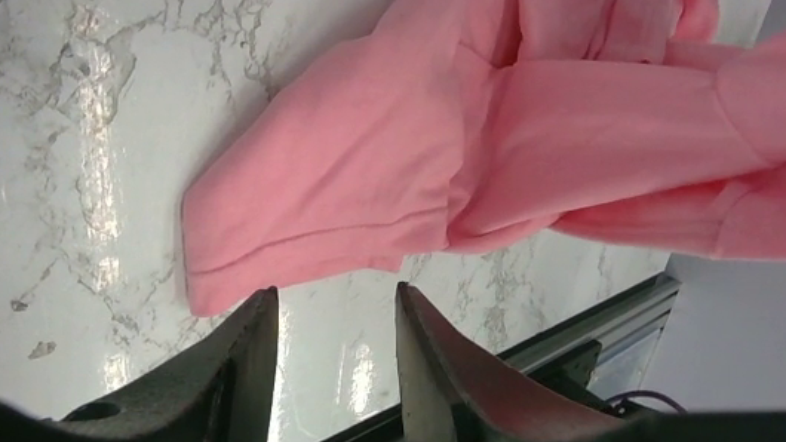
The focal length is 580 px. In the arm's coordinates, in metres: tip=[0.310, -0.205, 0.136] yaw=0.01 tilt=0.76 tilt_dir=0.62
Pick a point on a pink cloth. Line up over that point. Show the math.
Pink cloth: at (558, 97)
Going straight down, the gripper lands at: (149, 160)
Error right in the image: about 0.210 m
Error up in the image: about 0.001 m
Image right, in the arm's axes = (cos(yaw), sin(yaw)) = (cos(0.01), sin(0.01)) = (1.000, 0.010)
Image up, in the arm's axes = (-sin(yaw), cos(yaw)) = (-0.010, 1.000)
Move = error right * image right + error up * image up = 0.210 * (1.000, 0.010) + 0.001 * (-0.010, 1.000) = (0.210, 0.003) m
New position = tip + move = (0.310, -0.205) + (0.210, 0.003) = (0.520, -0.202) m
Length of the move = sqrt(0.210^2 + 0.003^2) = 0.210 m
Lined up before the move (within 0.02 m)? 0.210 >= 0.02, so no
